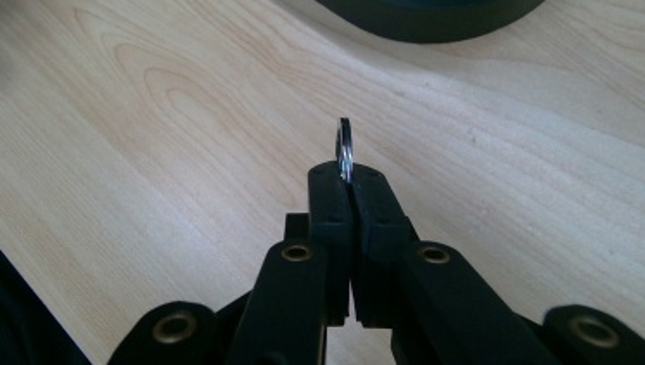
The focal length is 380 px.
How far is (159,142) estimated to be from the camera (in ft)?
0.692

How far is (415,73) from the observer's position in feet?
0.629

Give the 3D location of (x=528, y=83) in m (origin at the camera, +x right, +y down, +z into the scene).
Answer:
(0.098, -0.047, 0.181)

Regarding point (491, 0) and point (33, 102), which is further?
point (33, 102)

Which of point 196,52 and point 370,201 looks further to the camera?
point 196,52

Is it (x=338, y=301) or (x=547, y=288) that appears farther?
(x=547, y=288)

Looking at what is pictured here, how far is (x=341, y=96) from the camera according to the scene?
0.197 m

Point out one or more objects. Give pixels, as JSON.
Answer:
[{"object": "thin metal ring", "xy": [344, 153]}]

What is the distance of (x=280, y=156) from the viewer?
0.197 m

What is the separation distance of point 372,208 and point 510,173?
11.9 cm

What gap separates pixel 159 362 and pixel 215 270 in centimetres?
14.7

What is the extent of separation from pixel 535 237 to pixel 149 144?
203 mm

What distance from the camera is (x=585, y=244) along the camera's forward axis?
16.5 cm

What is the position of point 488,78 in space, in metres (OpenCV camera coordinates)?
(0.081, -0.051, 0.185)

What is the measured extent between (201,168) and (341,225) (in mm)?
144

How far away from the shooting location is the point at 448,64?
0.189 meters

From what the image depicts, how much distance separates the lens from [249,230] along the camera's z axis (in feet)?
0.631

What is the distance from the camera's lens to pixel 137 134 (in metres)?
0.215
